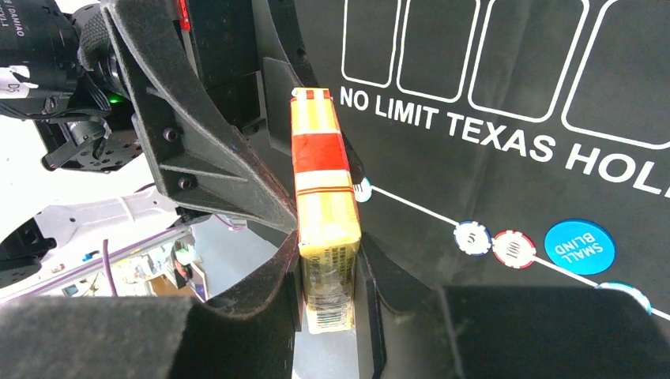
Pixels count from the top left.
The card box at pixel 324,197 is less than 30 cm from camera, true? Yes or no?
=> yes
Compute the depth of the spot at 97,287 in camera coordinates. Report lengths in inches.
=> approx. 51.1 in
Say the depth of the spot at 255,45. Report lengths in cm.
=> approx. 19.7 cm
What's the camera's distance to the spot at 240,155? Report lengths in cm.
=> approx. 15.9 cm
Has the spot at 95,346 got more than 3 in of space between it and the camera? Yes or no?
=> no
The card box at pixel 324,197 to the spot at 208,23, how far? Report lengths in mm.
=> approx. 116 mm
